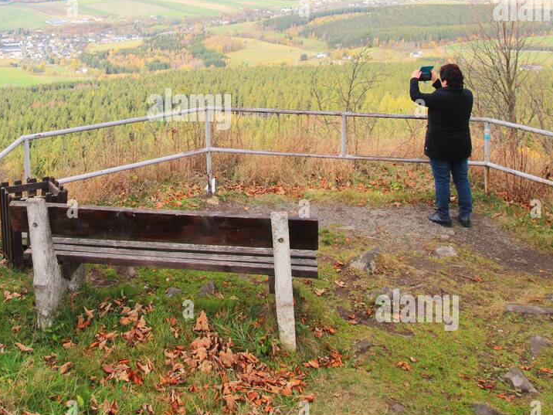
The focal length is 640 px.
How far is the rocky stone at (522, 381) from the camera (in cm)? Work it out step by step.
Endpoints: (509, 368), (534, 394)
Real size ≈ 22.6 cm
Size in pixels = √((534 - 509)² + (394 - 368)²) = 36 px
Depth = focal length · real size / size in pixels = 640 · 22.6 / 36 = 401.8 cm
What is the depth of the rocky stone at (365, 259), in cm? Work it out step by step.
Endpoints: (348, 263), (376, 263)
Real size ≈ 25.0 cm
Size in pixels = 376 - 348 = 28 px
Depth = focal length · real size / size in pixels = 640 · 25.0 / 28 = 571.4 cm
